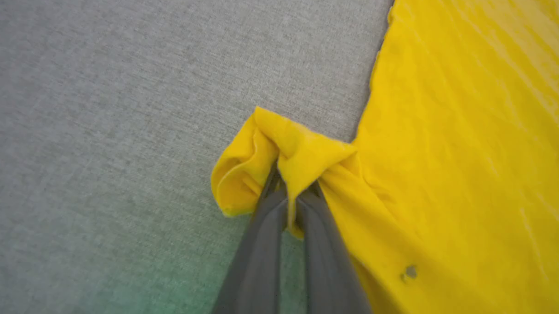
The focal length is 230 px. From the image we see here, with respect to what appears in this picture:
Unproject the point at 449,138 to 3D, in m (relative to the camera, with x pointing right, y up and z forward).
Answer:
(0.098, 0.011, 0.125)

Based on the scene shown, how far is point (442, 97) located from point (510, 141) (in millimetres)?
52

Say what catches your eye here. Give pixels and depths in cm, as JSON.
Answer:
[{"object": "shirt", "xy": [472, 151], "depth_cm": 12.5}]

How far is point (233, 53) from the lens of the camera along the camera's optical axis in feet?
0.377

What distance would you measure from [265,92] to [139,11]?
8.0cm

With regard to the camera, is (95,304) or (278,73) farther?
(278,73)

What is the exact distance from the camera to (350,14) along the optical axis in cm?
13.7

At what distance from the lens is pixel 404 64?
0.432 ft

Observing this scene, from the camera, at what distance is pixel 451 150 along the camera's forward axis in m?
0.124

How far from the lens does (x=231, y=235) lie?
3.81 inches

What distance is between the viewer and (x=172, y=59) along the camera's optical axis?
0.357ft

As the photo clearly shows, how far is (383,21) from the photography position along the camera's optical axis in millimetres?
141

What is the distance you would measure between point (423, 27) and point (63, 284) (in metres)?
0.229

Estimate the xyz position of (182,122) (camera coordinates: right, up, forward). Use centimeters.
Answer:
(-4.5, 1.6, 10.3)

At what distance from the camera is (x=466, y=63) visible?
0.460 feet

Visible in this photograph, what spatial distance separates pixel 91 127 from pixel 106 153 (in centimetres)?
1.4

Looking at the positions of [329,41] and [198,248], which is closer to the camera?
[198,248]

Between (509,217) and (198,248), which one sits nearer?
(198,248)
